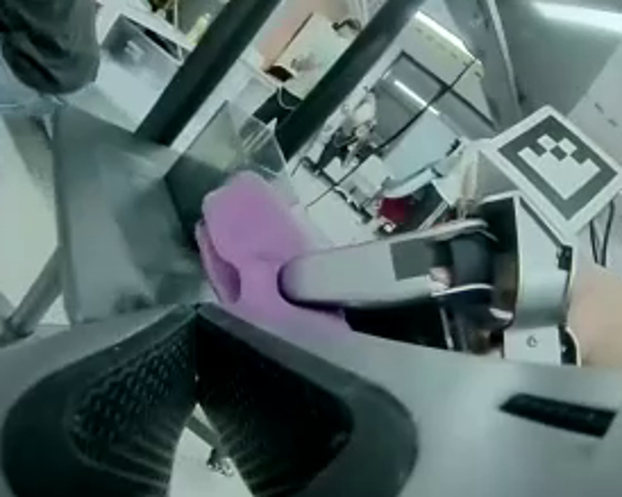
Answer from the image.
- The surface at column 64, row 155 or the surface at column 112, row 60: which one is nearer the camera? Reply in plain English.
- The surface at column 64, row 155 is the nearer one.
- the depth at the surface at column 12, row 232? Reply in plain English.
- About 71.4 cm from the camera.
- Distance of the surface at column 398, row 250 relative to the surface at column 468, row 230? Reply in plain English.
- Roughly 3.7 cm in a straight line.
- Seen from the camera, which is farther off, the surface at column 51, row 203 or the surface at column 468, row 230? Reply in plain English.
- I think the surface at column 51, row 203.
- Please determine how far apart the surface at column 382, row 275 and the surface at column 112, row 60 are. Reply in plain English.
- About 230.4 cm, straight-line.
